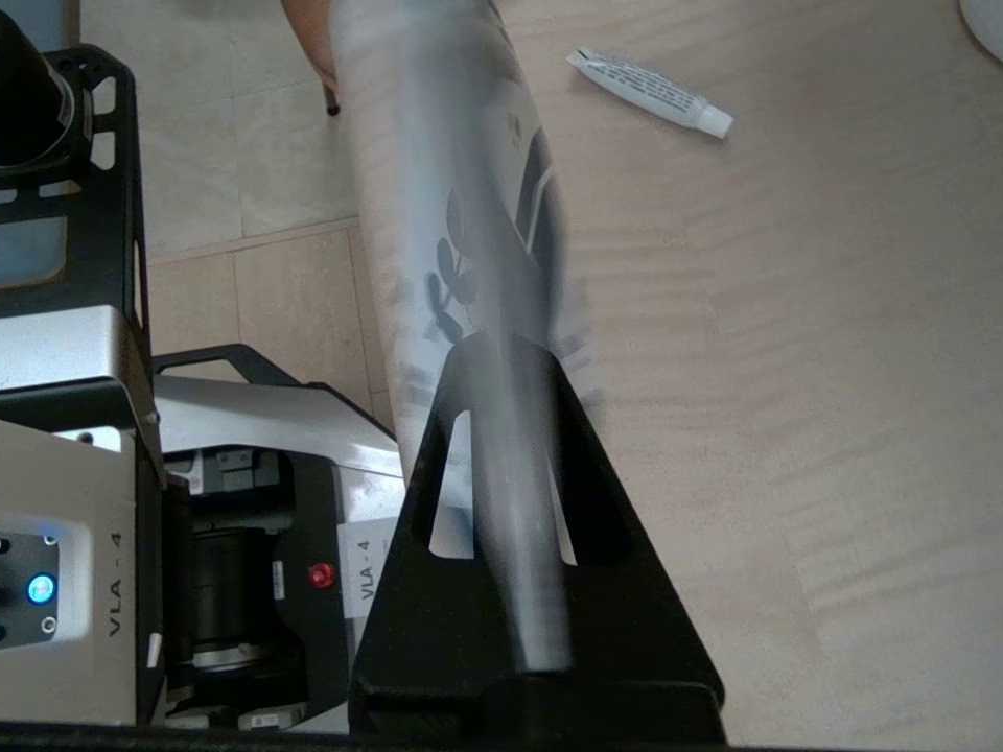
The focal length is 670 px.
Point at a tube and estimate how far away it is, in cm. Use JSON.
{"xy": [631, 81], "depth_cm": 29.4}
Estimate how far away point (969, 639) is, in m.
0.222
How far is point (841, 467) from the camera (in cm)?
24.3
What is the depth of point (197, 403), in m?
0.867
